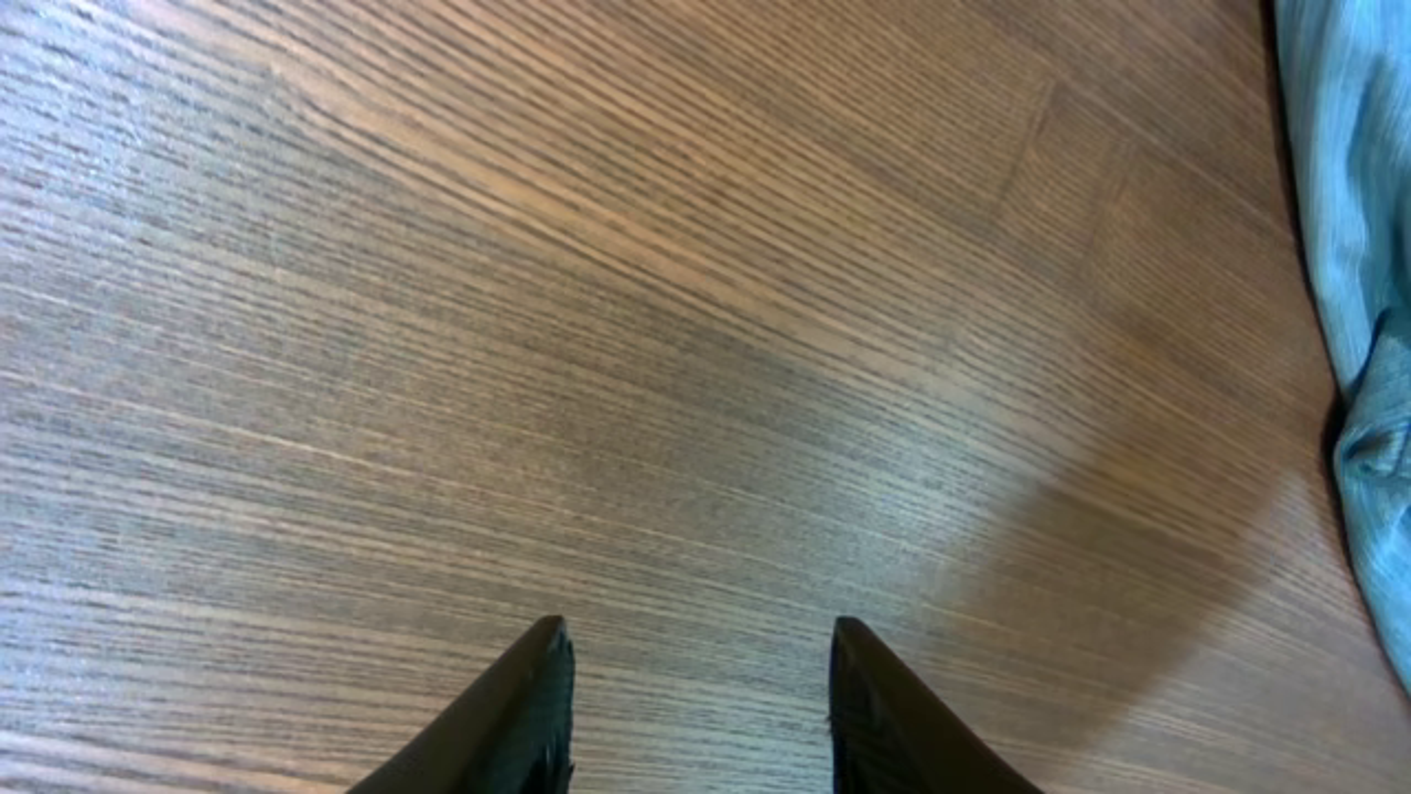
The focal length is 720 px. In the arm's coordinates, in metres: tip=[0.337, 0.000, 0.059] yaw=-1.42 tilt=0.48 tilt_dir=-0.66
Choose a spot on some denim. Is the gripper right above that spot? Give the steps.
Denim: at (1345, 36)
Going straight down, the gripper lands at: (588, 507)
Error right in the picture ≈ 0.224 m
Error up in the picture ≈ 0.128 m
Picture right, in the arm's axes = (cos(yaw), sin(yaw)) = (cos(-1.42), sin(-1.42)) = (0.150, -0.989)
Picture up, in the arm's axes = (-sin(yaw), cos(yaw)) = (0.989, 0.150)
Move = error right * picture right + error up * picture up = 0.224 * (0.150, -0.989) + 0.128 * (0.989, 0.150) = (0.160, -0.202) m
Target = tip + move = (0.337, 0.000) + (0.160, -0.202) = (0.497, -0.202) m
Distance to move = sqrt(0.160^2 + (-0.202)^2) = 0.258 m
Lined up (within 0.02 m)? 0.258 >= 0.02, so no
